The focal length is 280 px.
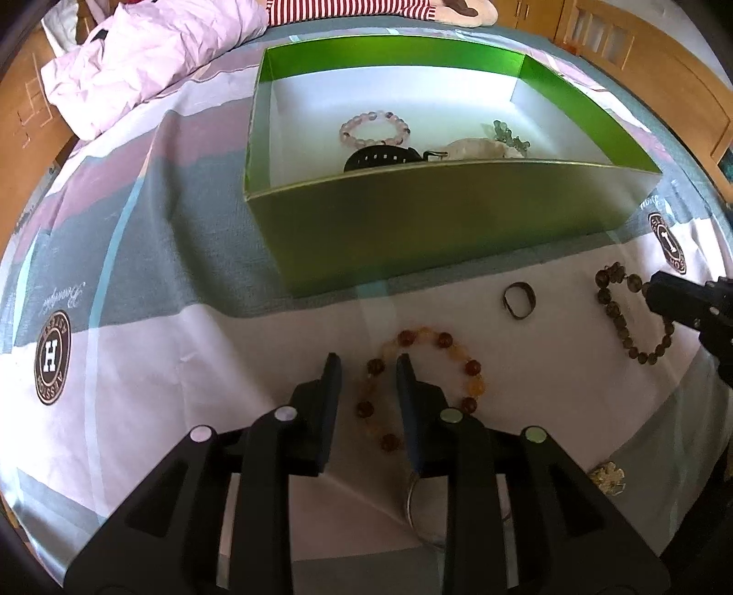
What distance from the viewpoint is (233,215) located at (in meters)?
0.166

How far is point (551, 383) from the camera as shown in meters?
0.120

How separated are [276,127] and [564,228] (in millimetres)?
235

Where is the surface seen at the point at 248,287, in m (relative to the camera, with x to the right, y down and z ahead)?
(-0.064, -0.003, 0.143)

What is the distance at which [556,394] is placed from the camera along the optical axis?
0.383 feet

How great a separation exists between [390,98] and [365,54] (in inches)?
2.17

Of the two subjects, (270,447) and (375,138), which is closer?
(270,447)

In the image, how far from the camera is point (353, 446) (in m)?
0.109

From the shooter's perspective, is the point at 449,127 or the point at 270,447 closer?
the point at 270,447

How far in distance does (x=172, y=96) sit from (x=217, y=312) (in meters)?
0.443

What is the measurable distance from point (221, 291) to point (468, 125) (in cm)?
24.5

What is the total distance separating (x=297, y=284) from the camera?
12.8 cm

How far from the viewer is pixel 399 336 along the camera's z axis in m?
0.132

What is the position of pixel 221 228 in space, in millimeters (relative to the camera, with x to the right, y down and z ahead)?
(-93, -41, 161)

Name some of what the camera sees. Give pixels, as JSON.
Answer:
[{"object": "orange bead bracelet", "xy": [474, 386]}]

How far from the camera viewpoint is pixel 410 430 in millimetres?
81

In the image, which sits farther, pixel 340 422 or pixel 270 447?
pixel 340 422

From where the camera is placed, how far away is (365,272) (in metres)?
0.134
